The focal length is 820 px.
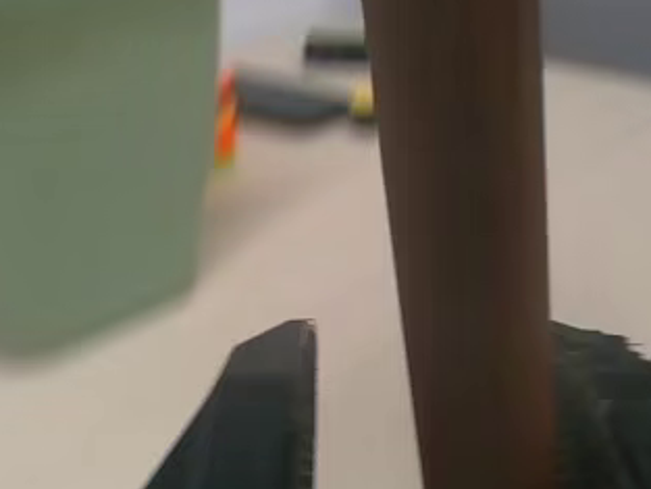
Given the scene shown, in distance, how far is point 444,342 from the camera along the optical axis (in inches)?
2.66

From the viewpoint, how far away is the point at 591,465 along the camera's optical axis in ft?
0.226

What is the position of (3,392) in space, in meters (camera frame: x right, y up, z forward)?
(-0.118, -0.055, 0.304)

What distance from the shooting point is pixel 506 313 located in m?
0.066

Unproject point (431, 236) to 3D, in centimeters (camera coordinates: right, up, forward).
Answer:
(0.8, 0.1, 6.5)

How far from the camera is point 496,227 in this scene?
6.4cm

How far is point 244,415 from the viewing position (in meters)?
0.072

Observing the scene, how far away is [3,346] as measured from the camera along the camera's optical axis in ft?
1.050

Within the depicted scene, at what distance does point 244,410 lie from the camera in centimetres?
7.2

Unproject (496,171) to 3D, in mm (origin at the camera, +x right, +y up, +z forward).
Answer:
(13, 5, 62)

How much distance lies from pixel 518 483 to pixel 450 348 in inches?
0.56

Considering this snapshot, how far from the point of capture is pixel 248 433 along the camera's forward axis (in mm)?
69

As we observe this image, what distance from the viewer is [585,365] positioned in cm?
7.7
